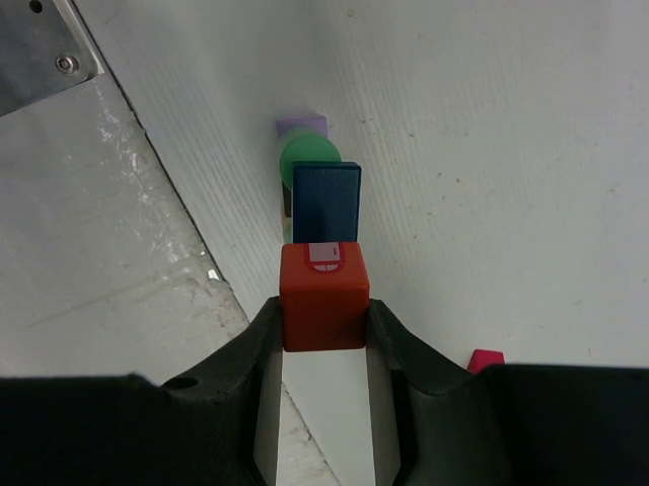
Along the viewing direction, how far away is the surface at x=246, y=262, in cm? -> 28.9 cm
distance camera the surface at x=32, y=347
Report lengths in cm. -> 28.5 cm
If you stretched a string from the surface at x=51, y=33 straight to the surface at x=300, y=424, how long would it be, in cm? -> 32.6 cm
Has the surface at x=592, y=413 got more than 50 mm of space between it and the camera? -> no
